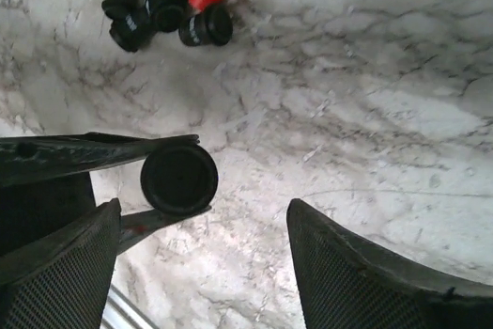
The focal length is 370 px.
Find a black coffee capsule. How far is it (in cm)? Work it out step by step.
Location: (210, 27)
Endpoints: (205, 8), (205, 44)
Size in pixels = 44 - 8 = 36 px
Physical size ~ 2.8 cm
Depth = focal length * physical size / size in pixels = 370 * 2.8 / 36 = 28.8 cm
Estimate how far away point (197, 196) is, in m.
0.169
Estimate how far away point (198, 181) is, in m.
0.169
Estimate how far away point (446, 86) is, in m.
0.249
